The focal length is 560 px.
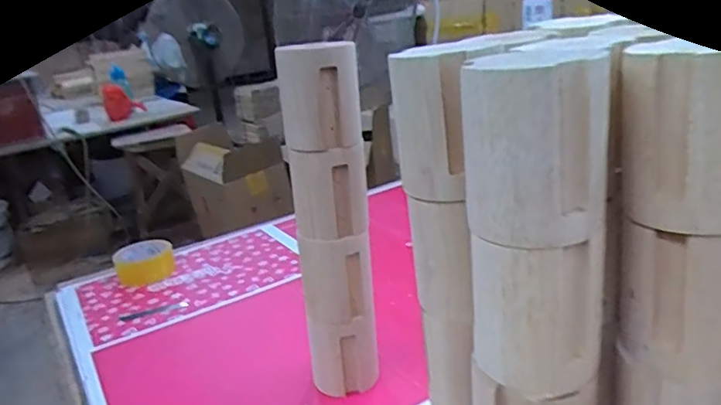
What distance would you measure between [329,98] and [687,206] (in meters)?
0.35

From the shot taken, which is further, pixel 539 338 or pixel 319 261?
pixel 319 261

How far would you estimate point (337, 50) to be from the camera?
0.57 m

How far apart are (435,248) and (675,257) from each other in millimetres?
157

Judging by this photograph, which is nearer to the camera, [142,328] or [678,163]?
[678,163]

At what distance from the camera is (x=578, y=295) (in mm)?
330

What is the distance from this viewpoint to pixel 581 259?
323 mm

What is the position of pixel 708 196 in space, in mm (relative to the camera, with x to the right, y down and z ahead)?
(188, -3, 304)

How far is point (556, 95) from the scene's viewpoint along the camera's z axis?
0.951 feet

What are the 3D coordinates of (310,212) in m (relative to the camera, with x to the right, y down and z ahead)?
(-0.053, 0.010, 0.601)

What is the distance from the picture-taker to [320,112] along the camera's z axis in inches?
22.34

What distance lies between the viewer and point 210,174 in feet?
8.25

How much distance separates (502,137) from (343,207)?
1.027 ft

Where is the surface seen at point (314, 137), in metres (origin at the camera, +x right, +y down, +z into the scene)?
(-0.047, -0.066, 0.577)

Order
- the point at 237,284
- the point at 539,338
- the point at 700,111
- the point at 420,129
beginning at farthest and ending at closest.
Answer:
the point at 237,284, the point at 420,129, the point at 539,338, the point at 700,111

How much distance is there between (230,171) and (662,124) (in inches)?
82.50

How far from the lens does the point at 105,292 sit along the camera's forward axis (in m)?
1.03

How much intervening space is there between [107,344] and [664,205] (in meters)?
0.78

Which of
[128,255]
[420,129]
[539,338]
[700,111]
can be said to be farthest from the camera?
[128,255]

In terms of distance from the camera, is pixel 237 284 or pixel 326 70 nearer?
pixel 326 70

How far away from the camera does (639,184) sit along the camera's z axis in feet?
1.08

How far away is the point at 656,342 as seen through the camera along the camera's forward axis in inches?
14.05

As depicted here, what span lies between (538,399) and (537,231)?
11.0cm
